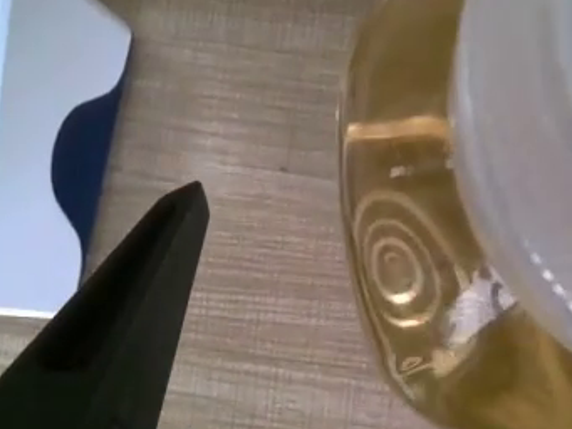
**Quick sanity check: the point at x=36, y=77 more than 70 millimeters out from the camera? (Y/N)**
Y

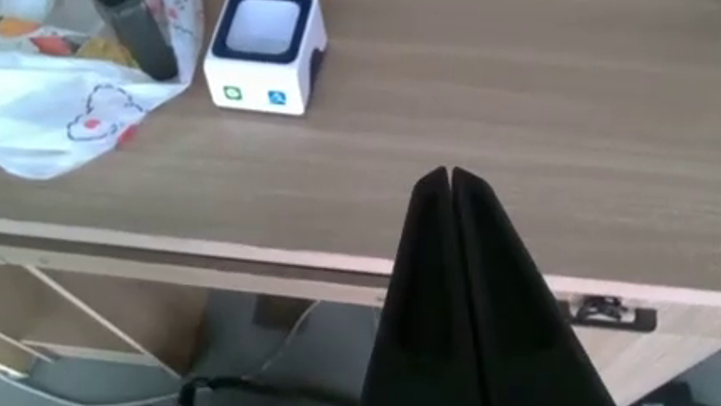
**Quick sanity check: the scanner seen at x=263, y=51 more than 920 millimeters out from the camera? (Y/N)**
N

